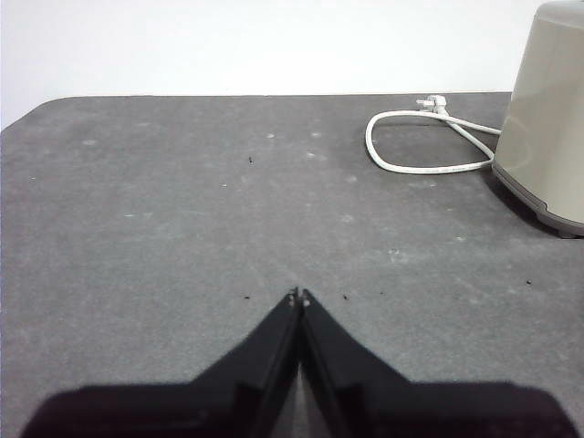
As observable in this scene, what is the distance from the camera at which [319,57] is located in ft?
2.43

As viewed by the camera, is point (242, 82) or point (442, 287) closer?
point (442, 287)

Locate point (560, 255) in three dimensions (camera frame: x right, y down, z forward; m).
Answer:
(0.224, 0.030, 0.356)

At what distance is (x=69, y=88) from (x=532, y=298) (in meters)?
0.76

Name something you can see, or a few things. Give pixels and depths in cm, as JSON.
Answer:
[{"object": "toaster", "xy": [552, 119], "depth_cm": 35.6}]

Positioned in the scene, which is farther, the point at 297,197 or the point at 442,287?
the point at 297,197

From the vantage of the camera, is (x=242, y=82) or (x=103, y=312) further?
(x=242, y=82)

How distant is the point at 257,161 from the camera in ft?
1.69

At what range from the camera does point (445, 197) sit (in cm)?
44.0

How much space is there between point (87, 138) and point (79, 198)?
0.586 feet

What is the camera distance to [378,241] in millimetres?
372

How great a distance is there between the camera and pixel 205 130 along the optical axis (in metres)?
0.60

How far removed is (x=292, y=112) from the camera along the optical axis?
67.2 cm

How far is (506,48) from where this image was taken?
76.0 cm

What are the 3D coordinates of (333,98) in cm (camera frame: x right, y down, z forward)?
(6.3, -21.8, 74.5)

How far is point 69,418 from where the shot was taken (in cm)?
5.2

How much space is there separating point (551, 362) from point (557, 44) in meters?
0.26

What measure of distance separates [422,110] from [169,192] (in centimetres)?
43.0
